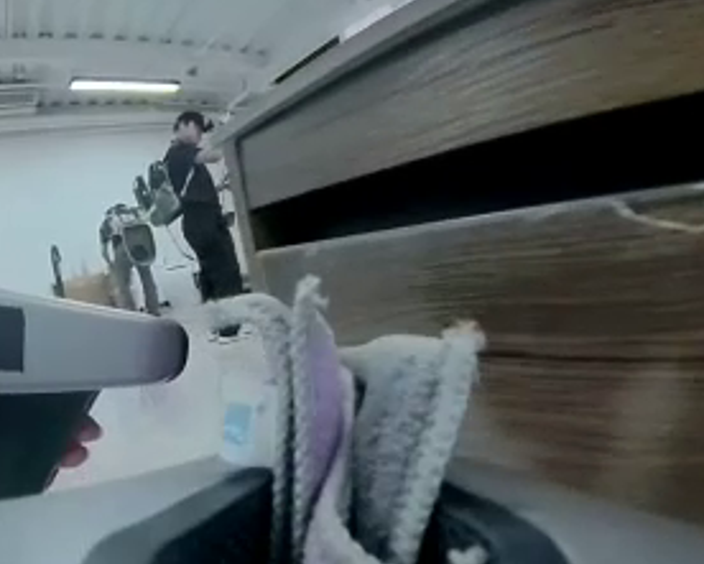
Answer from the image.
[INFO] nearer the camera, the spot at pixel (419, 16) or the spot at pixel (197, 205): The spot at pixel (419, 16).
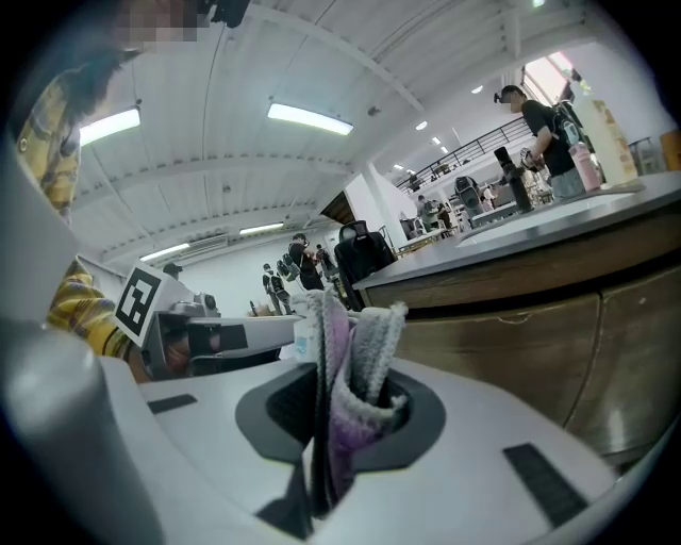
[INFO] nearer the camera, the spot at pixel (228, 266) or the spot at pixel (229, 200): The spot at pixel (229, 200).
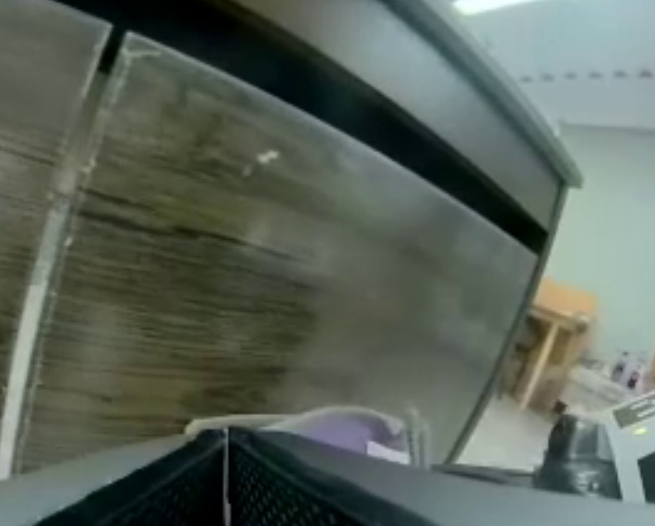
[INFO] nearer the camera, the spot at pixel (68, 420) or the spot at pixel (65, 100): The spot at pixel (65, 100).
